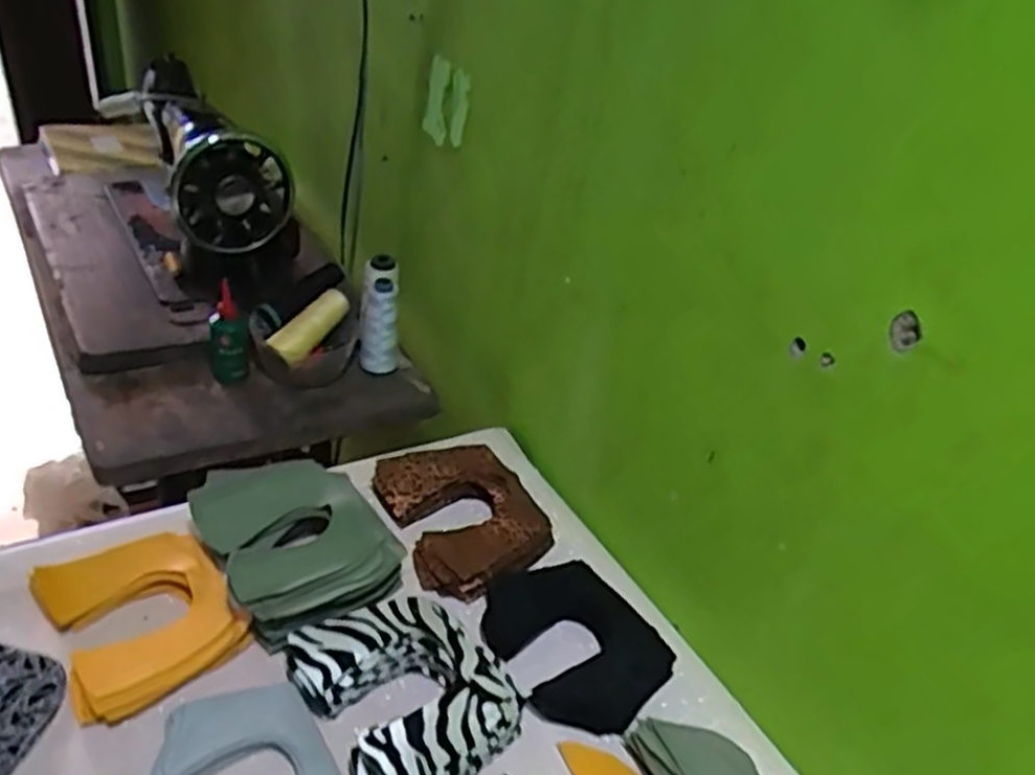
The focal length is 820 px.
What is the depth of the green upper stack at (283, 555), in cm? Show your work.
Opposite edges: (259, 466), (341, 614)
Actual span ≈ 14.8 cm
Apparent span = √((341 − 259)² + (614 − 466)²) = 169 px
Depth = focal length × actual span / apparent span = 820 × 14.8 / 169 = 71.8 cm
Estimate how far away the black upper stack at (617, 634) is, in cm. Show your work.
Opposite edges: (496, 579), (635, 718)
Actual span ≈ 16.7 cm
Apparent span = √((635 − 496)² + (718 − 579)²) = 197 px
Depth = focal length × actual span / apparent span = 820 × 16.7 / 197 = 69.5 cm
